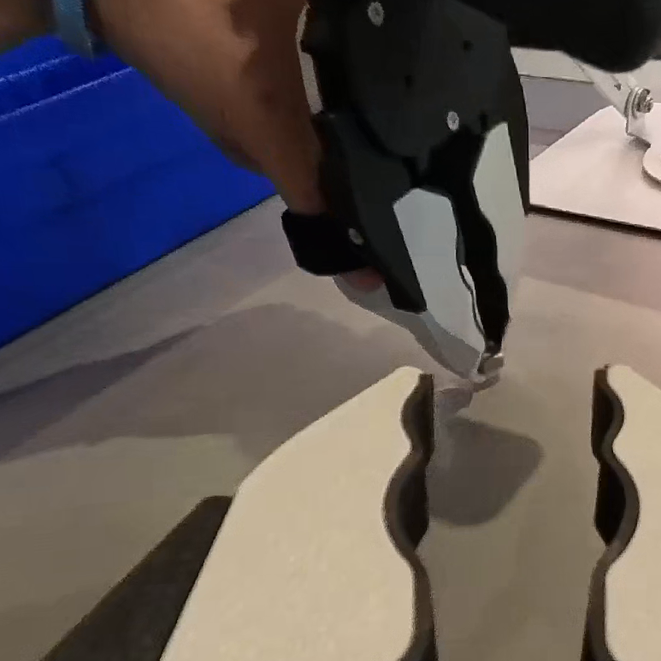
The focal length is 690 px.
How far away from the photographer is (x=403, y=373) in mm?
123

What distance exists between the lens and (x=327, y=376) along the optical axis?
33.4 cm

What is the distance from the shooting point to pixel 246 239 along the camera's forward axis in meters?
0.479

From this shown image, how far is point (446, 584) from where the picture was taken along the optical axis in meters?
0.219

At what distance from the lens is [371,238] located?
22.6cm

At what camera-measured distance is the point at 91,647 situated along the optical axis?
3.05 inches

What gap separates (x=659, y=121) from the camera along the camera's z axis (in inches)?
17.96

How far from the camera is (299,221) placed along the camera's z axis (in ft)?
0.856
